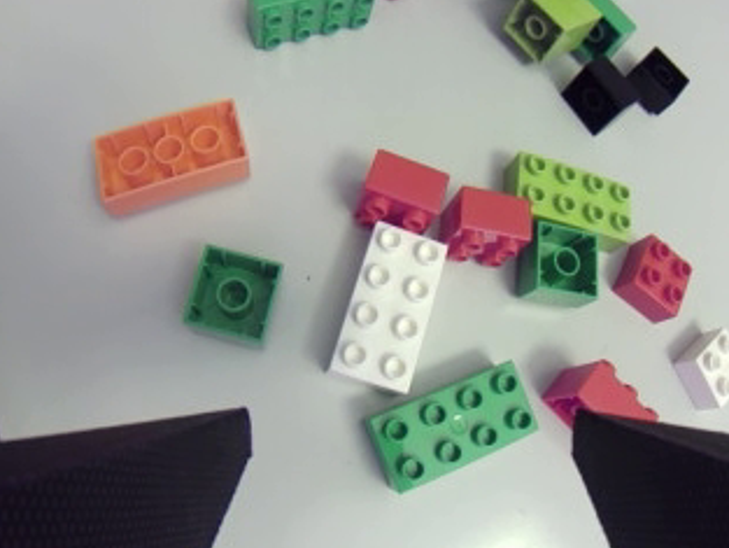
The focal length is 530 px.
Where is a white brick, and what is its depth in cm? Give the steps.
Position in the image: (387, 306)
Endpoints: (367, 383), (413, 234)
Size in pixels = sqrt((413 - 367)**2 + (383 - 234)**2) = 156 px
Physical size ~ 6.2 cm
Depth = focal length * physical size / size in pixels = 530 * 6.2 / 156 = 21.1 cm
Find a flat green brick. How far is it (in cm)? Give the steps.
Position in the image: (453, 427)
Endpoints: (437, 389), (467, 463)
Size in pixels = sqrt((467 - 437)**2 + (463 - 389)**2) = 80 px
Physical size ~ 3.1 cm
Depth = focal length * physical size / size in pixels = 530 * 3.1 / 80 = 20.5 cm
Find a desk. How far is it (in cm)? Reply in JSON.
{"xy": [71, 290], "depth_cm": 19.0}
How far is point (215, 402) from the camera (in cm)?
19.6
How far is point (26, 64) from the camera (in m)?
0.205
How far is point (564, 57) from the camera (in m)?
0.291
